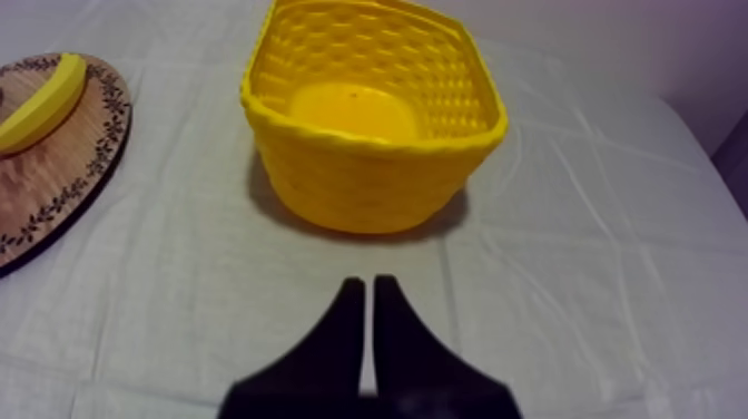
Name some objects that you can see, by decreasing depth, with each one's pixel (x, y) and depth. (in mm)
- yellow plastic basket: [370, 116], 419 mm
- yellow banana: [38, 116], 287 mm
- round wooden board: [46, 186], 273 mm

